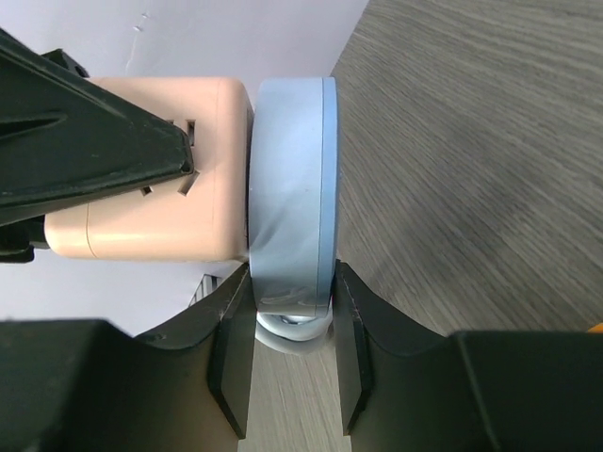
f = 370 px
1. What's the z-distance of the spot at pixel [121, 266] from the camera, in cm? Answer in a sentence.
The distance between the lens and the spot at pixel [121, 266] is 50.0 centimetres.
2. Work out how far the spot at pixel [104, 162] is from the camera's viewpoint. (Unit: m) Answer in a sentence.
From the lens, the spot at pixel [104, 162] is about 0.099 metres away.
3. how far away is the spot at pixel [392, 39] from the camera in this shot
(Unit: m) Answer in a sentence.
The spot at pixel [392, 39] lies at roughly 0.273 metres from the camera.
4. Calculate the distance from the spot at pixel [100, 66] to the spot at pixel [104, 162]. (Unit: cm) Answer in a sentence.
The estimated distance from the spot at pixel [104, 162] to the spot at pixel [100, 66] is 31.1 centimetres.
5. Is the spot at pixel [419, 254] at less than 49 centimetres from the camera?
yes
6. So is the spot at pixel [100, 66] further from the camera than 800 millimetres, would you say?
no
